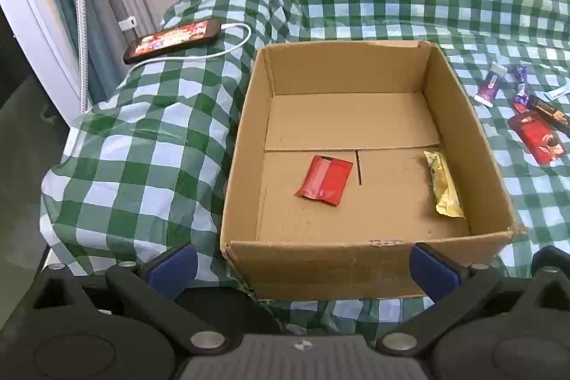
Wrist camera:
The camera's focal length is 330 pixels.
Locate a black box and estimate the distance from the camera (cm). Black box not visible
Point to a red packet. (x=325, y=180)
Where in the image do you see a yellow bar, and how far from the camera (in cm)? (x=444, y=191), 37.2 cm
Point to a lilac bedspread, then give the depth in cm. Not in the image
